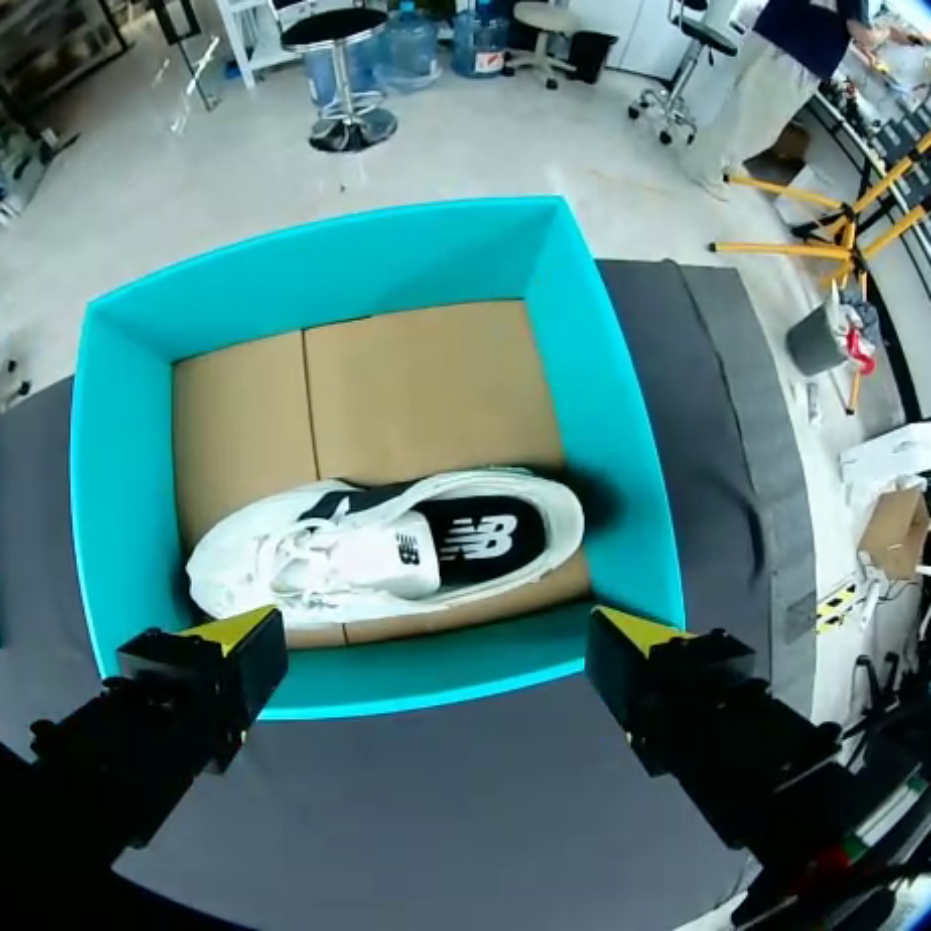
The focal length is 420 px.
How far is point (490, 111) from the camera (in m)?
1.432
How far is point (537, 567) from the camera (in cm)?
24.4
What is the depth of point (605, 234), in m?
1.303
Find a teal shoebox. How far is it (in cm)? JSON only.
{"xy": [440, 254], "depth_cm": 29.5}
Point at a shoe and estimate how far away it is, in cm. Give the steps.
Position in the image: (329, 553)
Edges: (379, 487), (391, 616)
Size in pixels = √((391 − 379)² + (616 − 487)²) = 130 px
Real size ≈ 8.2 cm
Depth = focal length × real size / size in pixels = 420 × 8.2 / 130 = 26.5 cm
